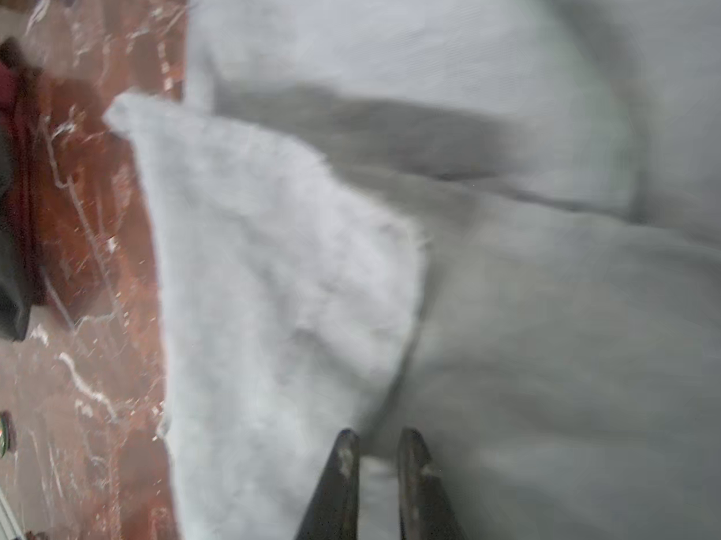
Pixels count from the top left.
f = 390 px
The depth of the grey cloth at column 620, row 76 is 84 mm.
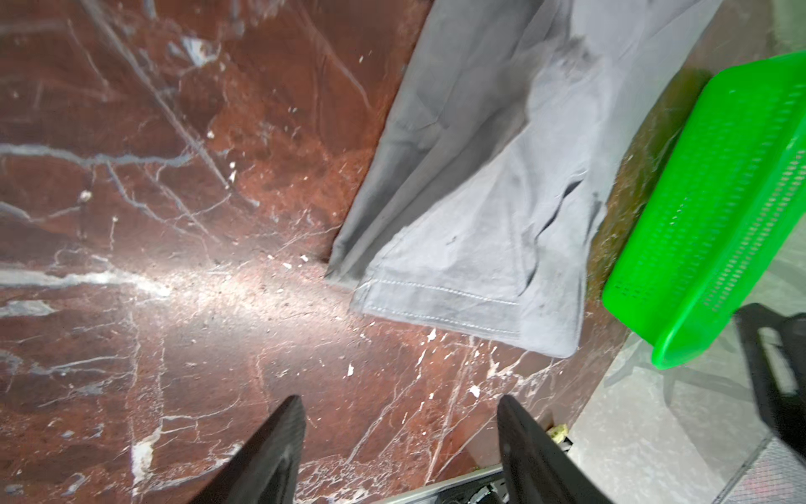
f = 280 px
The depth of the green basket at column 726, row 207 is 300 mm.
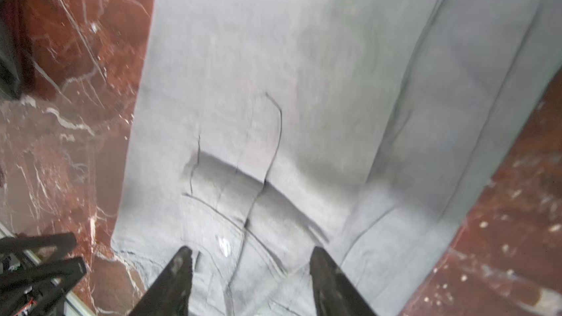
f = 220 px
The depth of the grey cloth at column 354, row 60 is 129 mm.
